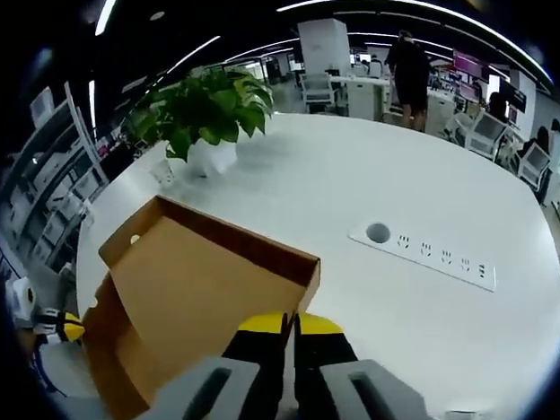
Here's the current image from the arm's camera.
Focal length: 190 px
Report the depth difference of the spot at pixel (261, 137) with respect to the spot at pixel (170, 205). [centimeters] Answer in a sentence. The spot at pixel (261, 137) sits deeper in the scene than the spot at pixel (170, 205), by 42.6 centimeters.
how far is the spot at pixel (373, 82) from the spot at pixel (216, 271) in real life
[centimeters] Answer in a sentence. The Euclidean distance from the spot at pixel (216, 271) to the spot at pixel (373, 82) measures 308.2 centimeters.
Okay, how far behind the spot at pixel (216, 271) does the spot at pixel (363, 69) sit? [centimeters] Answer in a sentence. The front-to-back separation from the spot at pixel (216, 271) back to the spot at pixel (363, 69) is 340.4 centimeters.
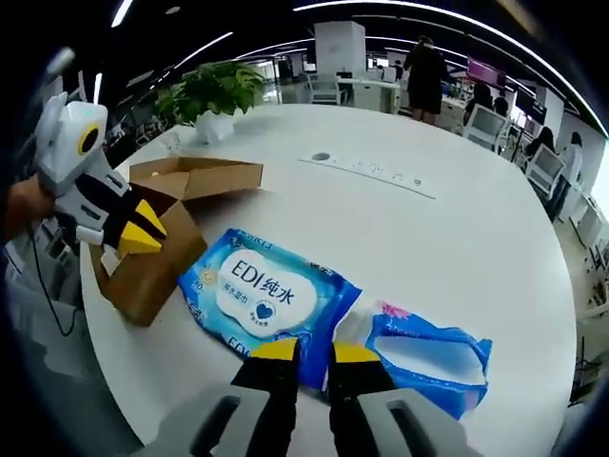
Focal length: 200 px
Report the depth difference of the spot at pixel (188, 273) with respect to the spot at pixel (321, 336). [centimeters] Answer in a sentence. The spot at pixel (188, 273) sits deeper in the scene than the spot at pixel (321, 336), by 3.7 centimeters.
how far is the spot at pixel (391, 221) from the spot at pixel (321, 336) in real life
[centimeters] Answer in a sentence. The Euclidean distance from the spot at pixel (321, 336) to the spot at pixel (391, 221) measures 20.0 centimeters.
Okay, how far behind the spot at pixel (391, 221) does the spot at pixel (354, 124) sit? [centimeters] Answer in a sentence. The front-to-back separation from the spot at pixel (391, 221) back to the spot at pixel (354, 124) is 31.2 centimeters.
